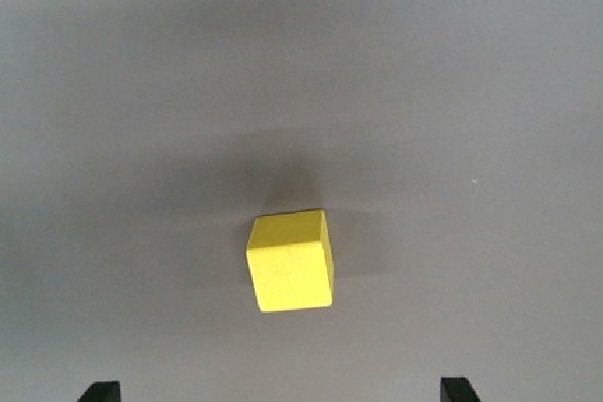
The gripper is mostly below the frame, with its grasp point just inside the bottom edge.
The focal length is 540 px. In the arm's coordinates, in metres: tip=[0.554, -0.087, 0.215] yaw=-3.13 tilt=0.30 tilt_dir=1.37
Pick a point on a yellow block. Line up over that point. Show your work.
Yellow block: at (288, 251)
Going straight down, the gripper lands at: (318, 153)
Offset right in the picture ≈ -0.018 m
Offset up in the picture ≈ -0.049 m
Picture right, in the arm's axes = (cos(yaw), sin(yaw)) = (cos(-3.13), sin(-3.13)) = (-1.000, -0.012)
Picture up, in the arm's axes = (-sin(yaw), cos(yaw)) = (0.012, -1.000)
Move = offset right · picture right + offset up · picture up = -0.018 · (-1.000, -0.012) + (-0.049) · (0.012, -1.000) = (0.017, 0.049) m
New position = tip + move = (0.554, -0.087) + (0.017, 0.049) = (0.571, -0.038) m
Distance to move = √(0.017² + 0.049²) = 0.052 m
Lined up already (within 0.02 m)? 0.052 ≥ 0.02, so no
